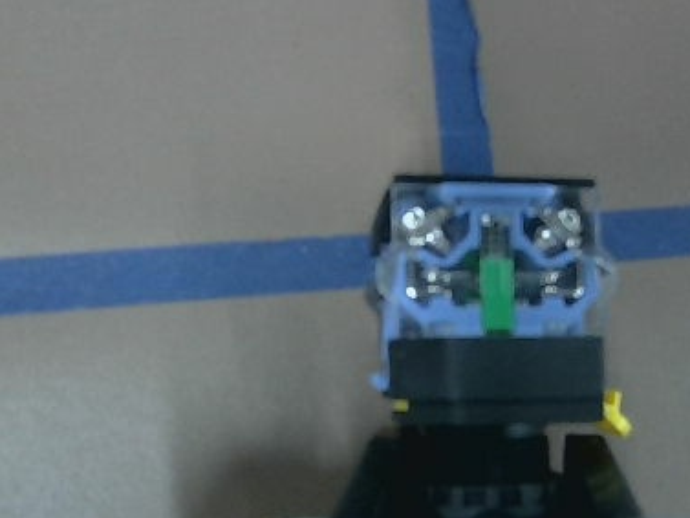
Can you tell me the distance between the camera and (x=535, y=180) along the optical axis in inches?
5.11

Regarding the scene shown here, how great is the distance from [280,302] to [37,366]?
0.042 metres

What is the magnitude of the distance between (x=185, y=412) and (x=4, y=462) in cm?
3.0

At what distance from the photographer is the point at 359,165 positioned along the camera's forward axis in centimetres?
15.7

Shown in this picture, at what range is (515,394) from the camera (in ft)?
0.404

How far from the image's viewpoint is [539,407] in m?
0.124

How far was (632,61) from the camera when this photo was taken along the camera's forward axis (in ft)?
0.537

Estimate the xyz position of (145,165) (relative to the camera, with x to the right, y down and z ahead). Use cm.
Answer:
(-3.5, -1.6, 15.4)

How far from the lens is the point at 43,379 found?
0.150m

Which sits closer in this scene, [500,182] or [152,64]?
[500,182]

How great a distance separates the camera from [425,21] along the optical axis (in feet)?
0.526

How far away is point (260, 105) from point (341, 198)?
22 mm

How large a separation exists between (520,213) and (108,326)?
0.240 ft

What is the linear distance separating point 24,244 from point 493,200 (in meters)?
0.080

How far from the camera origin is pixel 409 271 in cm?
12.8

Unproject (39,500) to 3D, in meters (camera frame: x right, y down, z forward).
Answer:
(-0.051, 0.041, 0.148)

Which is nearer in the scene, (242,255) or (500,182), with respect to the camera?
(500,182)

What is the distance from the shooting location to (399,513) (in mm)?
134

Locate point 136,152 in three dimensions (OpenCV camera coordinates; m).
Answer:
(-0.036, -0.018, 0.154)
